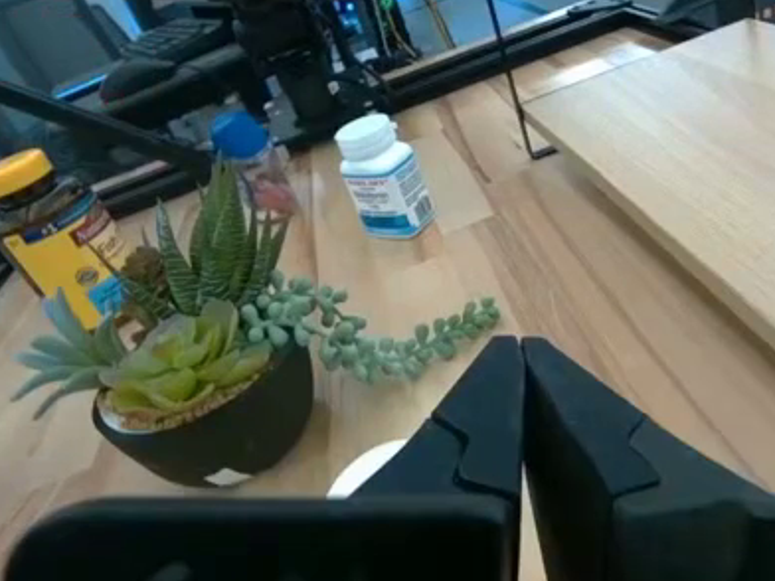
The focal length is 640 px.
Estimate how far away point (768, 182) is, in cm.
31.1
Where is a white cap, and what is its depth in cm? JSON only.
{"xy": [370, 135], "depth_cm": 43.7}
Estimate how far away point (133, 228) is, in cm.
67.5
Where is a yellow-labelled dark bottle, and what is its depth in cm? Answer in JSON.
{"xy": [48, 224], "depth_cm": 44.4}
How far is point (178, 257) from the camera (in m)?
0.305
